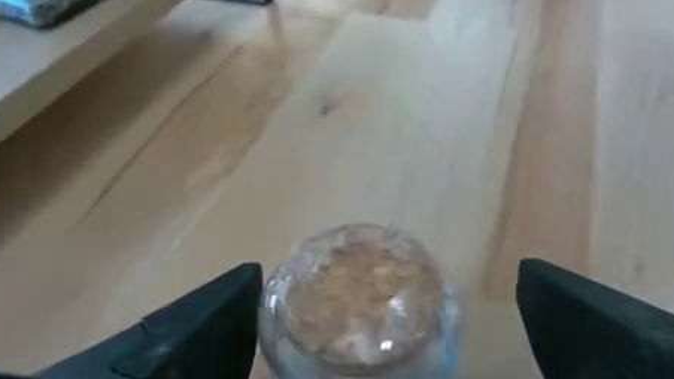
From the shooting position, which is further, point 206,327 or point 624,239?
point 624,239

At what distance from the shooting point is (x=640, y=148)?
187mm

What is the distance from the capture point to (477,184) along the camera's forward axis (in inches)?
7.06

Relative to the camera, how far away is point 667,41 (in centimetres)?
23.5

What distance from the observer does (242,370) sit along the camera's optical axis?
89 mm

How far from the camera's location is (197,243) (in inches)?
6.64

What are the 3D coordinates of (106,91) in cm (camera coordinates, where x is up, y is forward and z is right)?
(4.8, 23.7, -11.2)

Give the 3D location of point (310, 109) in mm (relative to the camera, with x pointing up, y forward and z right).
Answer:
(36, 217, -12)

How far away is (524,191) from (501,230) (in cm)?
2.1

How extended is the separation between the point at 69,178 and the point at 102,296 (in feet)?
0.211

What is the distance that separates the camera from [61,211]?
7.23 inches

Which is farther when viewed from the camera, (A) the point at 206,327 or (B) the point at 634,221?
(B) the point at 634,221

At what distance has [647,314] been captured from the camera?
75mm

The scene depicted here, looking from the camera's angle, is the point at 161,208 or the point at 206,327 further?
the point at 161,208

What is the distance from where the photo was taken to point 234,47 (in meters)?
0.258

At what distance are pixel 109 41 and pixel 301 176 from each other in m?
0.095

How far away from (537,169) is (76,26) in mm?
188

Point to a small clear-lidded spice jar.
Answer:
(358,317)
